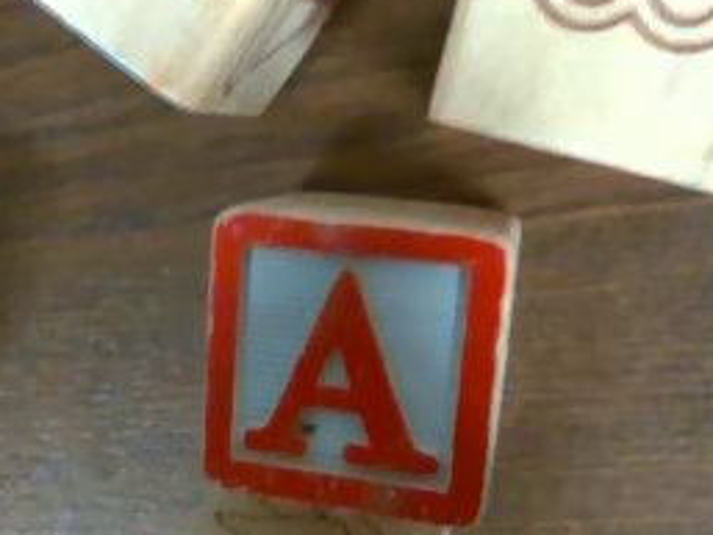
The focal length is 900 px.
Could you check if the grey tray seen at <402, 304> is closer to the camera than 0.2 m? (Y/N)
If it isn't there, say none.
none
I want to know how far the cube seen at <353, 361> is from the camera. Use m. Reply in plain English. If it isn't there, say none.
Approximately 0.089 m.
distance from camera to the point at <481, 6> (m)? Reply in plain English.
About 0.083 m from the camera.
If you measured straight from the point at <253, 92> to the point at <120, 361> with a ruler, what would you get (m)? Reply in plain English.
Approximately 0.047 m.
